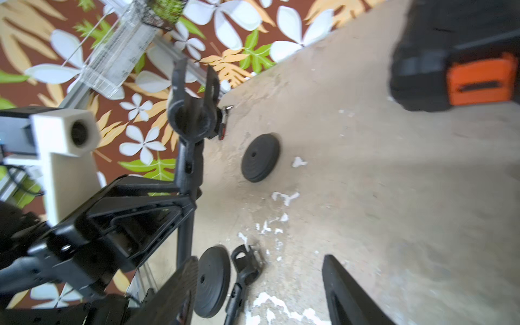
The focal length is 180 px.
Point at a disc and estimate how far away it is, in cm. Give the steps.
Pixel: (262, 152)
Endpoints: (249, 180), (272, 134)
Size in the image = √((272 − 249)² + (180 − 134)²) = 51 px
Actual size ≈ 10.7 cm
Depth = focal length × actual size / size in the image = 180 × 10.7 / 51 = 37.8 cm
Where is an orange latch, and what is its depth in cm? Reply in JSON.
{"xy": [474, 77], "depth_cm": 16.0}
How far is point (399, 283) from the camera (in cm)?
18.0
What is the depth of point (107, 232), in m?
0.151
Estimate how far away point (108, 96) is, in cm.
60.6
